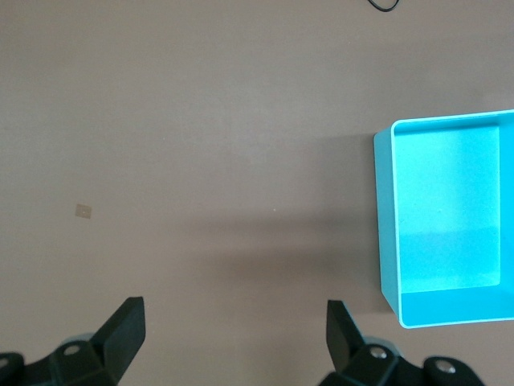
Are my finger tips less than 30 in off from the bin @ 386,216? yes
